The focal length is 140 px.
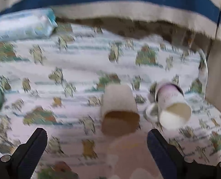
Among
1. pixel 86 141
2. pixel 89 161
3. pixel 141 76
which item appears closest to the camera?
pixel 89 161

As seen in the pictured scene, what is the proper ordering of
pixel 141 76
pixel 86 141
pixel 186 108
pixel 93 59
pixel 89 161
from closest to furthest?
pixel 89 161 → pixel 86 141 → pixel 186 108 → pixel 93 59 → pixel 141 76

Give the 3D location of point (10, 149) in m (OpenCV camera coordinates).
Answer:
(-0.179, 0.111, 0.191)

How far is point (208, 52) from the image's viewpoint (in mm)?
465

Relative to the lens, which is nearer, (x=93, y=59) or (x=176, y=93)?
(x=176, y=93)

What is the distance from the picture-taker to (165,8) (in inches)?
14.03

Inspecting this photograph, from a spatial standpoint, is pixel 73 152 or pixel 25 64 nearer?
pixel 73 152

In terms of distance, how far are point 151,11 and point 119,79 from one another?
216 mm

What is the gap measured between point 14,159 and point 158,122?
31.8cm

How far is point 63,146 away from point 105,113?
98 mm

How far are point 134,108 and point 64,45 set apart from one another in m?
0.218

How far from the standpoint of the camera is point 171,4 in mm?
350

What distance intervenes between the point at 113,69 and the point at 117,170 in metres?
0.285

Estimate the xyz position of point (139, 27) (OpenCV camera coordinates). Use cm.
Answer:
(11.5, -23.6, 49.7)

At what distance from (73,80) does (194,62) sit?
450 millimetres

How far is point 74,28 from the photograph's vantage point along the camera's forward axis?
0.389m

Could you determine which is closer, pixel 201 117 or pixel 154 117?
pixel 154 117

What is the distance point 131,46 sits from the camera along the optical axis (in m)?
0.366

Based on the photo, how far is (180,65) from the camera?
453mm

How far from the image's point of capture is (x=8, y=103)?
29.3cm

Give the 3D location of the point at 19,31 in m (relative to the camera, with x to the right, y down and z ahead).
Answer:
(-0.209, -0.139, 0.259)

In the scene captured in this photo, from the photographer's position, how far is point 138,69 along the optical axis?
41.1 cm

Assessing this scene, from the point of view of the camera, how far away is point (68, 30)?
0.377 meters
